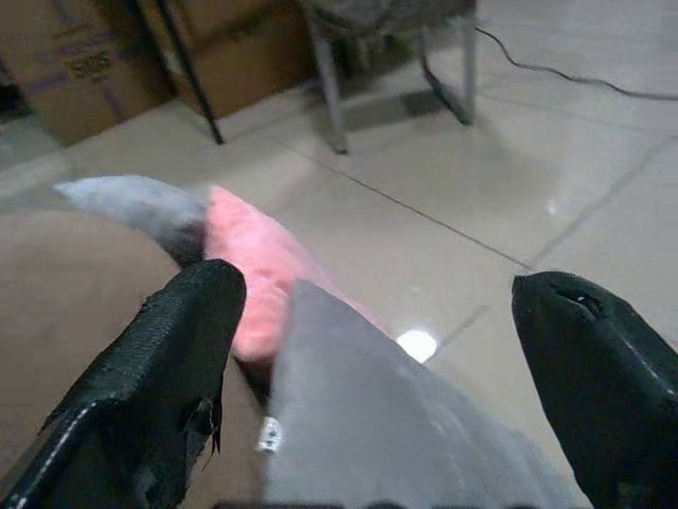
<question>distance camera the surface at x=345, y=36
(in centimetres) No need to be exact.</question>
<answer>about 98 centimetres</answer>
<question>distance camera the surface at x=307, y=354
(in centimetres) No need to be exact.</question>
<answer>about 29 centimetres</answer>
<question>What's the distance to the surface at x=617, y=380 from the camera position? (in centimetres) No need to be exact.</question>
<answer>about 7 centimetres</answer>
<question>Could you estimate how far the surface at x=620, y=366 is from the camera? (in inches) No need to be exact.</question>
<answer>about 3 inches</answer>
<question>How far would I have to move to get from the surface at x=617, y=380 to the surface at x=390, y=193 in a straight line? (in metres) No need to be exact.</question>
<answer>about 0.97 metres</answer>
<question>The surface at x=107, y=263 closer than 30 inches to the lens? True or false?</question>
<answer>true</answer>
